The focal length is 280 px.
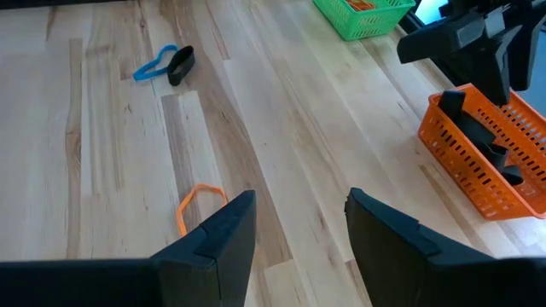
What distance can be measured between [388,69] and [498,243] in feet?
0.86

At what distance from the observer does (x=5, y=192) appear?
0.26m

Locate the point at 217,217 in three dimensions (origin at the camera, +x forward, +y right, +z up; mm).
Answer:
(77, -17, -18)

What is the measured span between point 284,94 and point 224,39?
5.31 inches

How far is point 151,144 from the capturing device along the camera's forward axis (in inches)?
11.85

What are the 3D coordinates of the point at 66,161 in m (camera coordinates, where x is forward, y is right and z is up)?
(0.280, -0.216, -0.009)

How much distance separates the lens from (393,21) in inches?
16.99

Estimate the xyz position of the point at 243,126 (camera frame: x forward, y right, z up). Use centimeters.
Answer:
(32.7, -4.1, 3.1)

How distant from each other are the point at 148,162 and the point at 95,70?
0.531 feet

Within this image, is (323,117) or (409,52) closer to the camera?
(409,52)

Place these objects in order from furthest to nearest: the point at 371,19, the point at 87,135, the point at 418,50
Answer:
the point at 371,19
the point at 87,135
the point at 418,50

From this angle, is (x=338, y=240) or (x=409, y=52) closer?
(x=409, y=52)

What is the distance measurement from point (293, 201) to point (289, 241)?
0.134 ft

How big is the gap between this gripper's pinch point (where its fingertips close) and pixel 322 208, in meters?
0.18

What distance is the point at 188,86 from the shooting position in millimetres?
352

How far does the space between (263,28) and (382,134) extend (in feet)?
0.81

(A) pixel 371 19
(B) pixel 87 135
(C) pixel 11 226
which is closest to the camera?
(C) pixel 11 226

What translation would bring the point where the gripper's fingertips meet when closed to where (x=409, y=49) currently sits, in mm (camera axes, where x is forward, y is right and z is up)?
(114, 96, 103)

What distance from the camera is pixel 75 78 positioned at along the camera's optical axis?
33.9 cm

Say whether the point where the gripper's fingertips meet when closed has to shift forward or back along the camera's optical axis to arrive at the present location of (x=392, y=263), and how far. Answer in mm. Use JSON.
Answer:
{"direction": "back", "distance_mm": 39}

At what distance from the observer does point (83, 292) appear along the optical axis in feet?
0.11

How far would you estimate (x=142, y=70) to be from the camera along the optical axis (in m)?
0.35

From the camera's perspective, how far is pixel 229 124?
326 millimetres

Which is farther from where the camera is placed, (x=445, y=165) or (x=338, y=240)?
(x=445, y=165)

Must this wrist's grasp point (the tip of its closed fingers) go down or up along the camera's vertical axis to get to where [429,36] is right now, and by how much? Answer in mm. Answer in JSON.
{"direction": "up", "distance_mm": 106}

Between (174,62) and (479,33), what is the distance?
0.32 meters

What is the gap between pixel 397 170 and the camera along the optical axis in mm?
317
